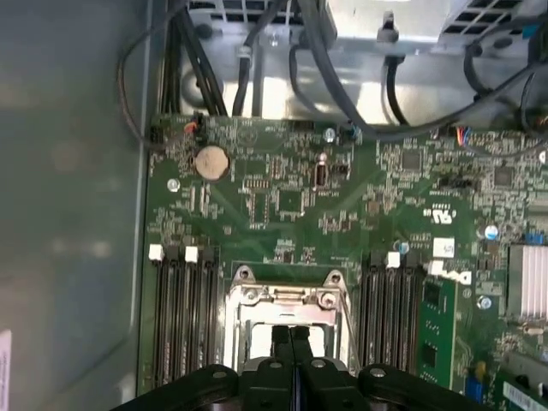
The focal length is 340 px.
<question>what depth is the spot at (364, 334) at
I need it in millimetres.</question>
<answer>205 mm</answer>
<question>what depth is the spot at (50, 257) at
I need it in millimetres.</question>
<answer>124 mm</answer>
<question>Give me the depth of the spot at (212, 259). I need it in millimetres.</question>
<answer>192 mm</answer>
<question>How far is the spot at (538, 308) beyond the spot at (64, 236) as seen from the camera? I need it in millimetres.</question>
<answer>65 mm</answer>
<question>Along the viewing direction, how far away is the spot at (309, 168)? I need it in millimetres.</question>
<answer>210 mm</answer>
